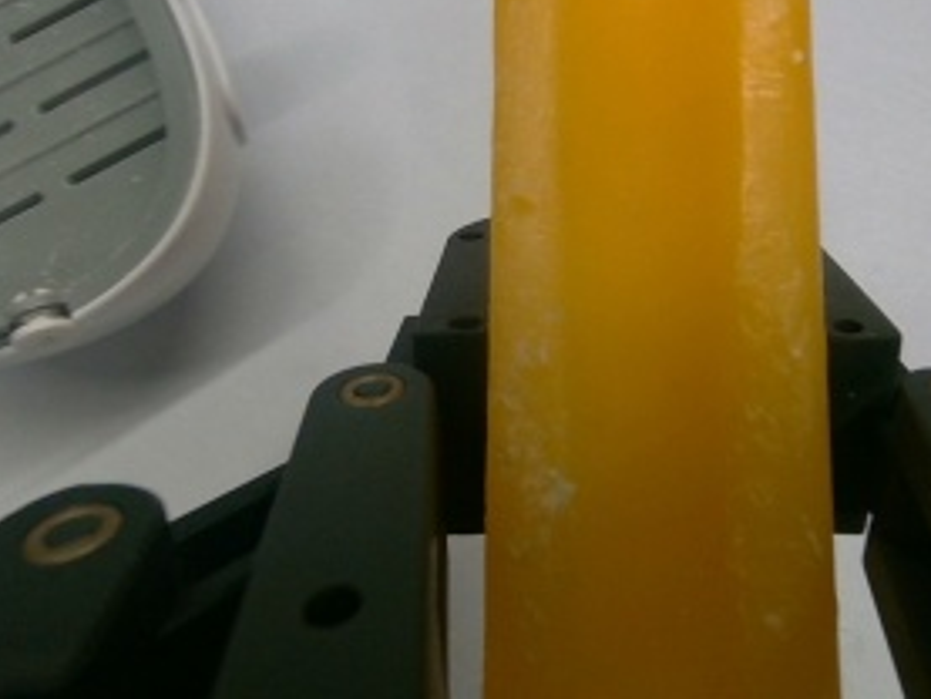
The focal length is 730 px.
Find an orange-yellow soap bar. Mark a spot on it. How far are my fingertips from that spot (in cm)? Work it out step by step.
Where the fingertips would meet: pixel (643, 309), depth ≈ 11.2 cm
Orange-yellow soap bar: pixel (660, 589), depth ≈ 7.0 cm
Forward = object depth - fingertip depth = 7.0 - 11.2 = -4.2 cm
Right of the fingertips ≈ -0.2 cm
Down from the fingertips ≈ 2.6 cm
Total distance = sqrt(forward^2 + right^2 + down^2) = sqrt((-4.2)^2 + (-0.2)^2 + 2.6^2) = 4.9 cm
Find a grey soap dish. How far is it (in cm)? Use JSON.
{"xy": [55, 132], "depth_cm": 14.2}
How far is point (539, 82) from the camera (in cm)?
7.7
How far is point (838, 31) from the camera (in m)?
0.227
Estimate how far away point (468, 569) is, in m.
0.170
